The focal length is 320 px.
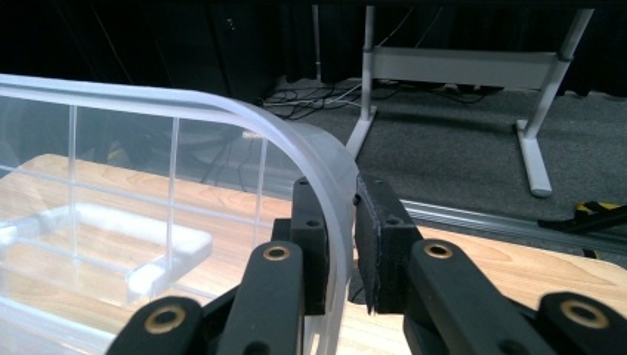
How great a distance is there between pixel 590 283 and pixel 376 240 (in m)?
0.343

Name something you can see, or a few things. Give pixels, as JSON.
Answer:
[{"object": "lid", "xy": [222, 111]}]

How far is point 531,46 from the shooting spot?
61.73 inches

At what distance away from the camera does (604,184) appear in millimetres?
1277

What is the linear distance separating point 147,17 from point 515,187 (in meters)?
1.683

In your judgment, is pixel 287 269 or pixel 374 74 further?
pixel 374 74

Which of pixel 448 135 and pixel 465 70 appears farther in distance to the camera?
pixel 448 135

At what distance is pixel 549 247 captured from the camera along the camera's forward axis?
1081mm

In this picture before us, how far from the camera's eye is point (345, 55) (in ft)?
6.334

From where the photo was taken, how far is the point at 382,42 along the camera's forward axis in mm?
1639

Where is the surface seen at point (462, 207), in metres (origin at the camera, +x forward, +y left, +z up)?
(1.241, -0.577, -0.118)

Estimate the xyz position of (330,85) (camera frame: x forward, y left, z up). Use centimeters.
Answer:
(203.6, -11.1, 58.5)

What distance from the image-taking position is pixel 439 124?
1.642 meters

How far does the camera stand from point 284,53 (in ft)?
6.604

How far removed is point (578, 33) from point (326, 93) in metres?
1.193

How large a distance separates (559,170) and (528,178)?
0.174 metres

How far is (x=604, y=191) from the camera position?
1.252m

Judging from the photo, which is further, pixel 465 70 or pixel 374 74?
pixel 374 74
